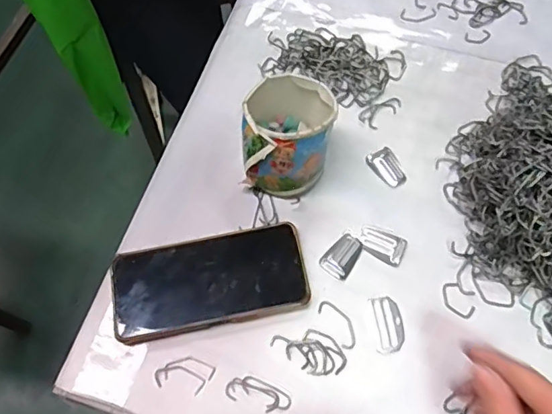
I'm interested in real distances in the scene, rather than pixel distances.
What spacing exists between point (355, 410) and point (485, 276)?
16.3 cm

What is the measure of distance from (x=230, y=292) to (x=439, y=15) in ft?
1.29

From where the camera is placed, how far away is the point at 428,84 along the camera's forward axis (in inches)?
21.59

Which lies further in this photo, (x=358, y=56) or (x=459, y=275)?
(x=358, y=56)

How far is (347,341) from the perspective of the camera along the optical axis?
441 millimetres

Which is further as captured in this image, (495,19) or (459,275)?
(495,19)

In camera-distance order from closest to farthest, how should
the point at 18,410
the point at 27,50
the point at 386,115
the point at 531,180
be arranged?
the point at 531,180
the point at 386,115
the point at 18,410
the point at 27,50

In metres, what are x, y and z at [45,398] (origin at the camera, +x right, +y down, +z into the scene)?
(-0.521, 0.433, 1.188)

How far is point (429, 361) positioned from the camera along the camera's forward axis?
43.2 centimetres

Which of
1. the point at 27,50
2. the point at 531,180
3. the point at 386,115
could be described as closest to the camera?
the point at 531,180

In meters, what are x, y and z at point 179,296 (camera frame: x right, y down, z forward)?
(-0.083, 0.077, 0.452)

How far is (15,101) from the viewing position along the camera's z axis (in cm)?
149.0

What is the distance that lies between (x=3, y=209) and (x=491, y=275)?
1.43 m

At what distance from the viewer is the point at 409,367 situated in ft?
1.41

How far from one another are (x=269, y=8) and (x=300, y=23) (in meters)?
0.04

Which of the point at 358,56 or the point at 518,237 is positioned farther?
the point at 358,56

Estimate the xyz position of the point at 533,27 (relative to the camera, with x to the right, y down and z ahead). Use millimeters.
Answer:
(289, -201, 567)

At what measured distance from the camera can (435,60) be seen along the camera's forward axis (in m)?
0.56

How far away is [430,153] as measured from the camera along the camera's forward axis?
510 millimetres

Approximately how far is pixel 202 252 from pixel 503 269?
0.27m

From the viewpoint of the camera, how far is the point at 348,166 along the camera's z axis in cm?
50.4

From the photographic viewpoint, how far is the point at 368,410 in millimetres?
418

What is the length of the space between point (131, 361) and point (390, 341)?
0.719 ft
